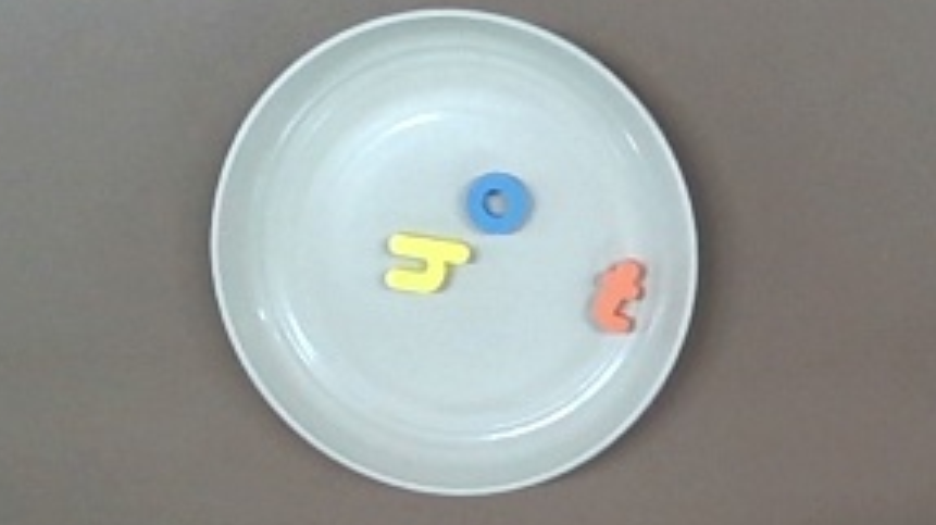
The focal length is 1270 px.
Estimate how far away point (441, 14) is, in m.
0.485
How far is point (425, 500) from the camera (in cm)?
57.3
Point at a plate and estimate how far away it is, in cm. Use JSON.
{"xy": [454, 233], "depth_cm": 53.2}
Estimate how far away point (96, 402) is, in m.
0.570
